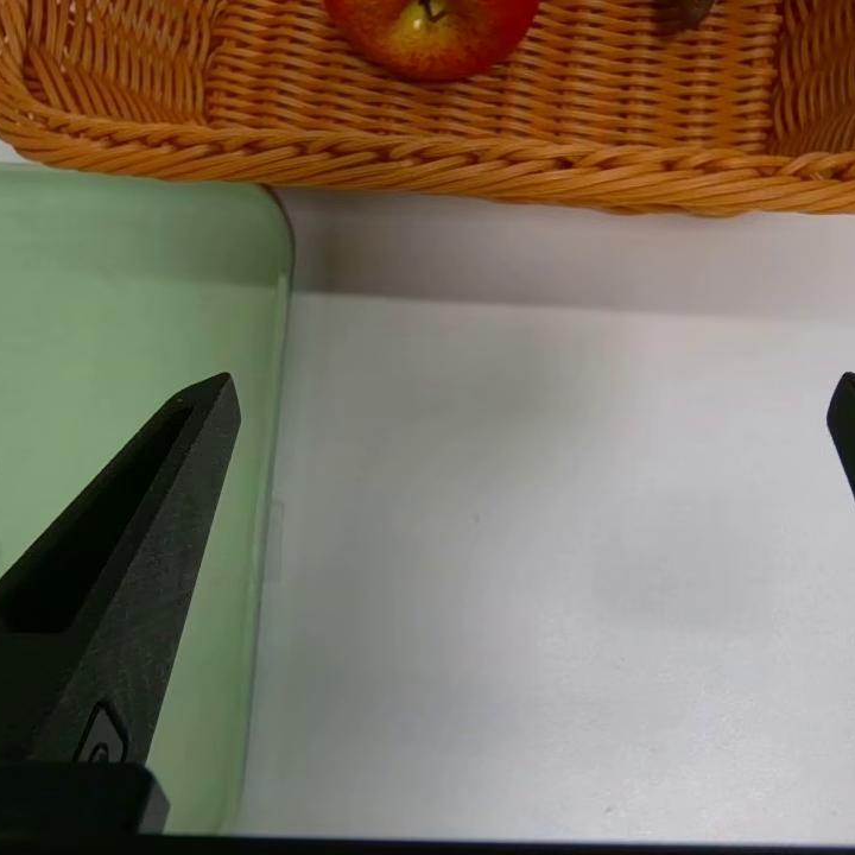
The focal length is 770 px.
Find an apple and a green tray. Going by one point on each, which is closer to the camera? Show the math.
Apple: at (435, 39), depth ≈ 26.6 cm
Green tray: at (49, 295), depth ≈ 31.4 cm
Compare the depths: 26.6 < 31.4
Answer: apple
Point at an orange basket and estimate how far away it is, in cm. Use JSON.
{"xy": [804, 108], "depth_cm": 27.4}
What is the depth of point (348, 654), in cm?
28.6
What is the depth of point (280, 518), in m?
0.295
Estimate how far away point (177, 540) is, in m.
0.094
